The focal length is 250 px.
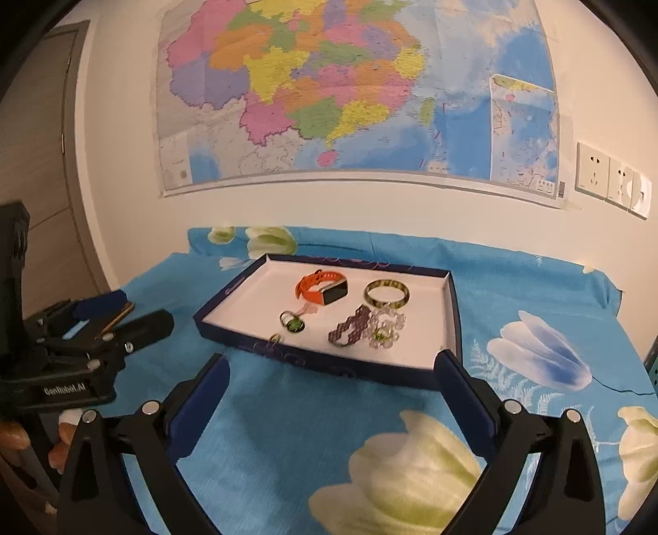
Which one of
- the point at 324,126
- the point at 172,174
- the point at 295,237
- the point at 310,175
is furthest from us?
the point at 172,174

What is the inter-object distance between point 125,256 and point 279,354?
107.2cm

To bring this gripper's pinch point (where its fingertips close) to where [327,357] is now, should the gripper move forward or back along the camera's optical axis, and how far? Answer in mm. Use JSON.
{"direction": "forward", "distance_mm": 92}

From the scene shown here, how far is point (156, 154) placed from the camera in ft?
1.704

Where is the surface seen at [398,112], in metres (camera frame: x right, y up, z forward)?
(0.108, 0.271, 0.320)

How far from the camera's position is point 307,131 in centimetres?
38.4

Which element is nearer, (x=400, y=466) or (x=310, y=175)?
(x=400, y=466)

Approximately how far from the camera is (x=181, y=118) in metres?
0.439

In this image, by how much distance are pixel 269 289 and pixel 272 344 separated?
146 mm

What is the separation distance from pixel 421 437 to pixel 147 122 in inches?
35.64

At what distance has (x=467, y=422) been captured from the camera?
0.072 meters

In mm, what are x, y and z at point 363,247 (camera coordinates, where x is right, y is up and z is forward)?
(58, 65, 432)

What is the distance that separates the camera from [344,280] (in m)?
0.337

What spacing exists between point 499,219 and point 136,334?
1.571ft

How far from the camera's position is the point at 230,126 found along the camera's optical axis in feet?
1.379

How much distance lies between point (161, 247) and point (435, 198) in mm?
798

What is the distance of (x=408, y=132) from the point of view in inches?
13.10

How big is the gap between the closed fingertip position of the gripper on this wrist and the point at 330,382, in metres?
0.112

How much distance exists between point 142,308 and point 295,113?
431 millimetres

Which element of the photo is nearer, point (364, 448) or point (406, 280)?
point (364, 448)

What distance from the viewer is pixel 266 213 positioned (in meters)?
0.498

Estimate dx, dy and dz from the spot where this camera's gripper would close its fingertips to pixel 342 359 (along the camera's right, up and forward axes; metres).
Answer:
(0.010, -0.029, 0.087)

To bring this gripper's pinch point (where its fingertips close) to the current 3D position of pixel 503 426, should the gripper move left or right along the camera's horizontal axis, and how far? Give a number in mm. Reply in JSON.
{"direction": "right", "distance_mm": 54}

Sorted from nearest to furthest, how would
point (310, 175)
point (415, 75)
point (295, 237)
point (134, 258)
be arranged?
point (415, 75) < point (310, 175) < point (295, 237) < point (134, 258)

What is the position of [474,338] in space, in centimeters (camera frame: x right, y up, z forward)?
(16.7, -6.3, 25.4)

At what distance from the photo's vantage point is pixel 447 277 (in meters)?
0.334

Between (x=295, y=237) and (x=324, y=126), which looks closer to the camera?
(x=324, y=126)
